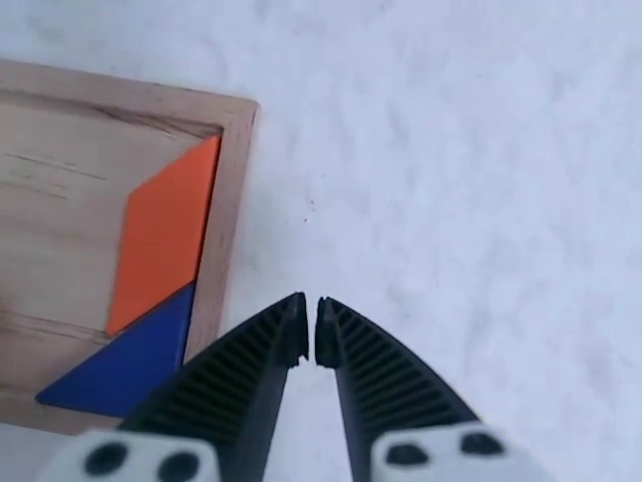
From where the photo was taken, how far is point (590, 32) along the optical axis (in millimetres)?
153

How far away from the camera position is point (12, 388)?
159 millimetres

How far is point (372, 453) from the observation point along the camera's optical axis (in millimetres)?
75

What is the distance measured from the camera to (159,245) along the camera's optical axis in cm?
15.4

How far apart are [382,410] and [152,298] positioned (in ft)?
0.324

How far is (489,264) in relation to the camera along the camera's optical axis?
158 mm

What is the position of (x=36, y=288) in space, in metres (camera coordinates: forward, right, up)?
(0.156, -0.102, -0.016)

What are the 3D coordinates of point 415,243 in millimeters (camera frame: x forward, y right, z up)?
(157, 29, -1)

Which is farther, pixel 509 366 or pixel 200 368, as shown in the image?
pixel 509 366

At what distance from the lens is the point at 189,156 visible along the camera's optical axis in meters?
0.153

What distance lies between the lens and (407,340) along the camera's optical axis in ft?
0.523

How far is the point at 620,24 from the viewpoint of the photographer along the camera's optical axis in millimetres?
152

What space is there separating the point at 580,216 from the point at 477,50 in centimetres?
6.7

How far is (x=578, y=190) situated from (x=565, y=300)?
0.038m

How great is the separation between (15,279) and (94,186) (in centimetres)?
4.3

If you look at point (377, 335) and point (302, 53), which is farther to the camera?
point (302, 53)

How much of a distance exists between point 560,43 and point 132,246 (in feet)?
0.525

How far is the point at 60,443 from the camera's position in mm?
161

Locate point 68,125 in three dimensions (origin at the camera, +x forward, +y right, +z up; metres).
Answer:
(0.153, -0.089, 0.039)

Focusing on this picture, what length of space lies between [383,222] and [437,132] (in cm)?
3.6

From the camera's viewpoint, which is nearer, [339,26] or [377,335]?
[377,335]
